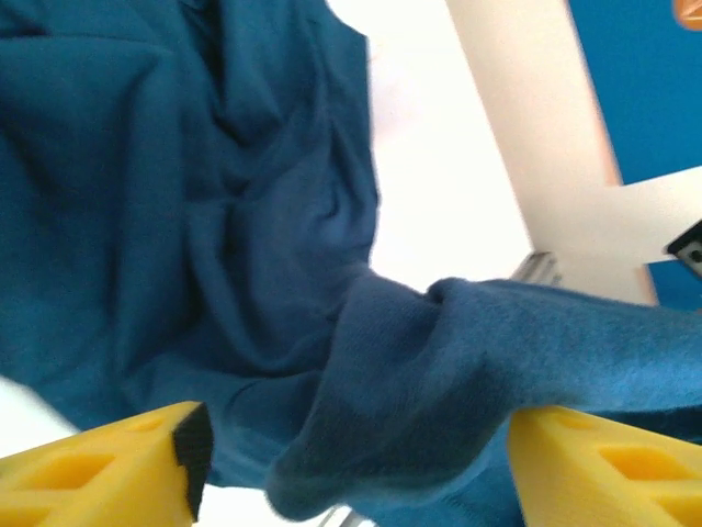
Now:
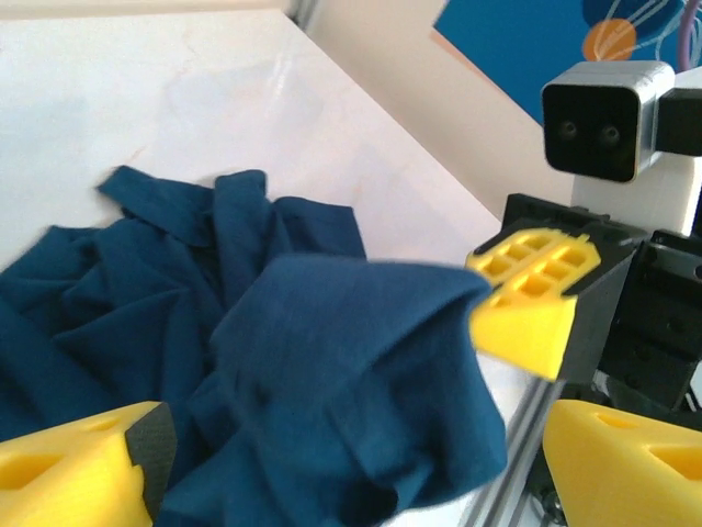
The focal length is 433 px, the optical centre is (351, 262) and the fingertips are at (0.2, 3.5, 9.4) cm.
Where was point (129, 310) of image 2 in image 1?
[77, 48]
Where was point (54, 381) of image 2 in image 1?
out of view
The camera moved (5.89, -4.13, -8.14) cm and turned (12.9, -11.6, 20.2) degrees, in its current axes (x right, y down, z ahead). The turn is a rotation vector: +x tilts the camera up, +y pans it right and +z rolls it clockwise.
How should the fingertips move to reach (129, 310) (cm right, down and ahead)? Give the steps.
Match in image 1: (77, 48)
Lens distortion: small
Without the rotation = (77, 48) rotated by (-12.9, 11.6, -20.2) degrees = (166, 247)
Shift in y = 247 - 310 = -63 px
Pixels from centre = 247 - 262 = -15 px
Depth = (focal length * move down - pixels from centre * move ahead) / shift = (433 * (-4.13) - (-15) * (-8.14)) / (-63) = (-1788.29 - 122.1) / (-63) = -1910.39 / (-63) = 30.3 cm
Right of the camera ~ -15.7 cm
Down from the camera ~ 3.3 cm
From the fingertips = (right, down, depth) - fingertips = (-15.7, 3.3, 30.3) - (0.2, 3.5, 9.4) = (-15.9, -0.2, 20.9) cm
Would closing now pinch that exact spot? no
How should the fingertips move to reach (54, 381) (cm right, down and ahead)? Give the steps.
Match in image 1: out of view, so can't triangulate
Depth ~ 27.0 cm
Right of the camera ~ -18.8 cm
Down from the camera ~ 7.5 cm
From the fingertips = (right, down, depth) - fingertips = (-18.8, 7.5, 27.0) - (0.2, 3.5, 9.4) = (-19.0, 4.0, 17.6) cm
Would closing now pinch that exact spot? no
